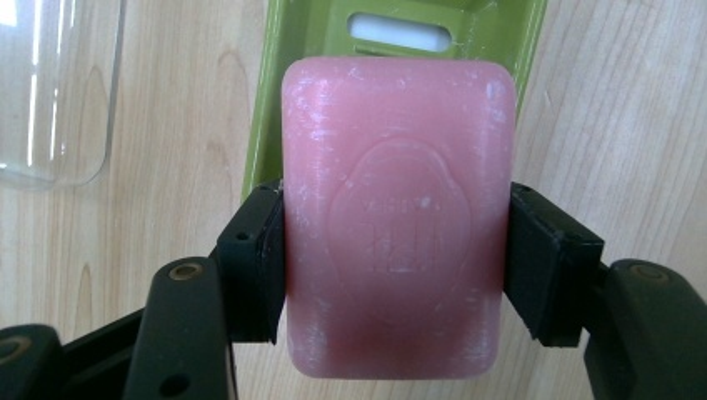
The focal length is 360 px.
<question>How far is the pink soap near [397, 242] from where the picture was taken, in mm? Number only.</question>
<answer>77</answer>
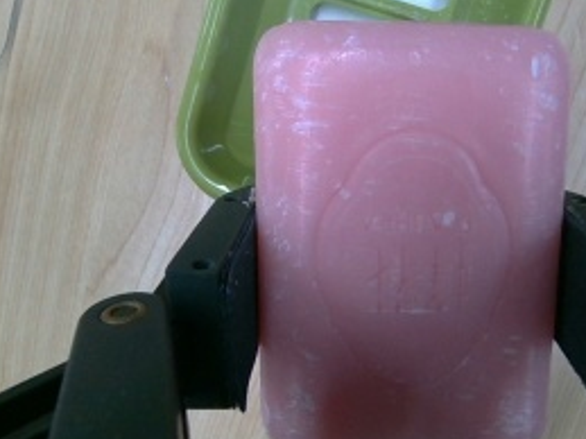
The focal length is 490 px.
<question>How far is the point at [403, 211] from where the picture was taken, in mm? Number only.</question>
<answer>74</answer>
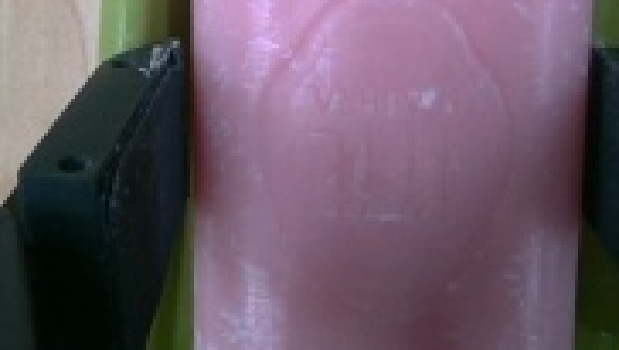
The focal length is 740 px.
<question>How far is the pink soap bar near [389, 130] from where the picture was taken, in mm? Number only.</question>
<answer>79</answer>
